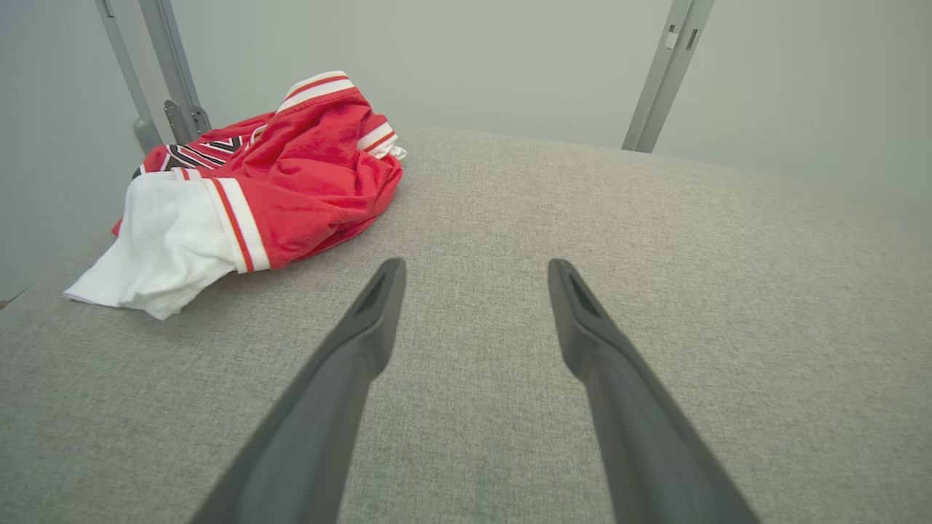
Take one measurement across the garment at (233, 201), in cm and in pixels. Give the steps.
Real size ≈ 22.4 cm
Opposite edges: (93, 266), (392, 129)
Size in the image = √((392 − 93)² + (266 − 129)²) = 329 px
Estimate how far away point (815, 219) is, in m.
0.340
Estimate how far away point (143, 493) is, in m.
0.136
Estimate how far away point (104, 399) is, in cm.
15.6
